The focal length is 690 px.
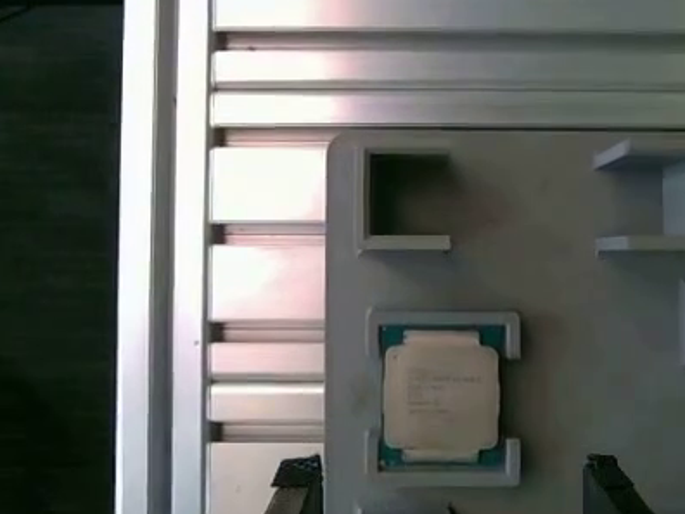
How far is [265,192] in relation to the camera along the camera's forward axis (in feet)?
0.935

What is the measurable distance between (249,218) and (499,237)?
0.333ft

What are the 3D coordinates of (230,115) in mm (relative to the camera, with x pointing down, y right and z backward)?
(-59, -46, -286)

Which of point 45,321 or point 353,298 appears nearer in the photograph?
point 353,298

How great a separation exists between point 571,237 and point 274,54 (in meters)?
0.143

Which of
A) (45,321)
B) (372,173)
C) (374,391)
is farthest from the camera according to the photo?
(45,321)

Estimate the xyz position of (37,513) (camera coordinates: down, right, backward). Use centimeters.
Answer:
(40.9, -48.7, -117.4)

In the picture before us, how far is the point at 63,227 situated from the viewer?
1171mm

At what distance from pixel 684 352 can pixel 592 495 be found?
0.154 metres

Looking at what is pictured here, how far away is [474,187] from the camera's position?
27.1 centimetres

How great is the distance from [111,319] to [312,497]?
108.6 centimetres

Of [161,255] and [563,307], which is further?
[161,255]

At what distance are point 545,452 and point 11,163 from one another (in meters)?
1.131

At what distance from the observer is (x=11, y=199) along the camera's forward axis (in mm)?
1180

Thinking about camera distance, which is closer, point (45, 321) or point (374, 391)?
point (374, 391)

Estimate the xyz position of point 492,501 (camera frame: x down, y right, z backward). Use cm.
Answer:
(9.6, 5.9, -27.2)

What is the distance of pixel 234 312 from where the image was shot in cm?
28.7

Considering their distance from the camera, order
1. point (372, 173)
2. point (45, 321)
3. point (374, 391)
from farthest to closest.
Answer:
point (45, 321)
point (374, 391)
point (372, 173)

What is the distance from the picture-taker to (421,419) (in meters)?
0.258

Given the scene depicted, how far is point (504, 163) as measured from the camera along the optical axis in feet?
0.884

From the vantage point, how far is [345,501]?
0.276 metres

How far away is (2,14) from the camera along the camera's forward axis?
3.503 feet

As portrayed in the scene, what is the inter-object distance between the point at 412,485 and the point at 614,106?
17.1cm
